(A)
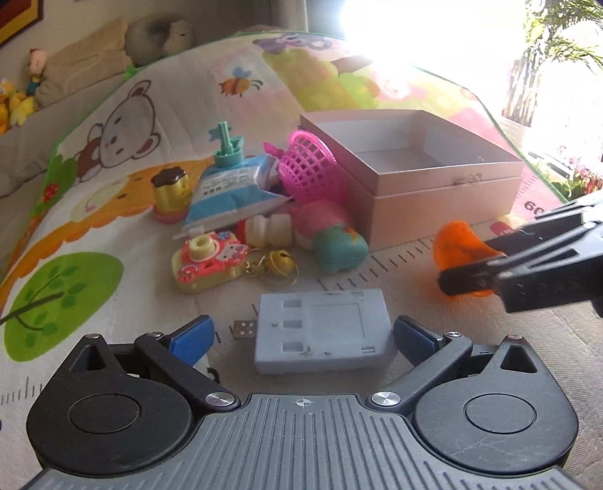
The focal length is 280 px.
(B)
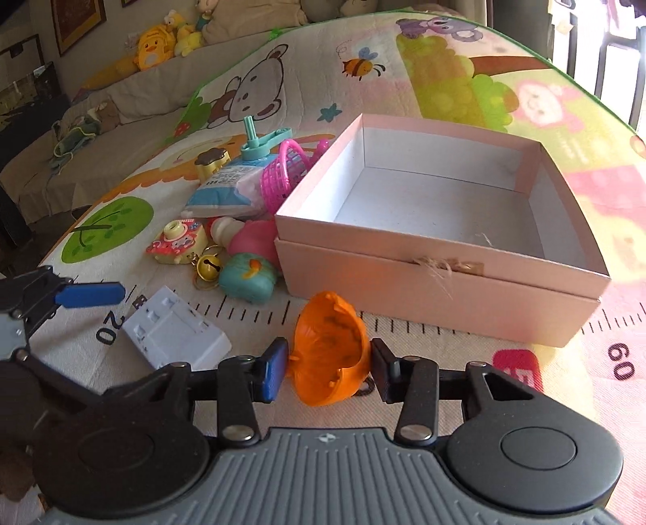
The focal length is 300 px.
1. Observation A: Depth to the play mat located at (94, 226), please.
about 26.9 cm
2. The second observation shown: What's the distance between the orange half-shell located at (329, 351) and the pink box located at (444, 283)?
about 7.6 cm
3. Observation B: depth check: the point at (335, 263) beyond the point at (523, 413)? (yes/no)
yes
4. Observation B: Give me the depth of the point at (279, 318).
about 19.9 cm
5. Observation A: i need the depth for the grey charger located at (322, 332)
about 14.9 cm
